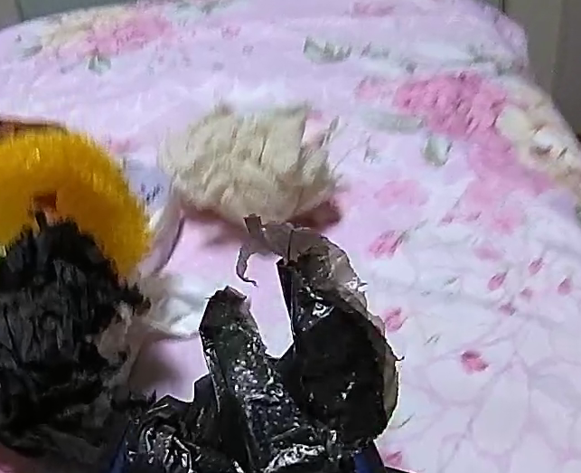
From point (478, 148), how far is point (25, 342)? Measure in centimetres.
21.6 centimetres
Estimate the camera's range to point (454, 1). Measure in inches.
18.2 inches
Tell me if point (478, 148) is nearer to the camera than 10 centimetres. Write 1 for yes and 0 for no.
0
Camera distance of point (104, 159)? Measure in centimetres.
16.8 centimetres
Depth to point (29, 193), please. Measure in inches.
6.6 inches
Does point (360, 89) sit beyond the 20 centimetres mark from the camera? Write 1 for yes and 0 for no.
1
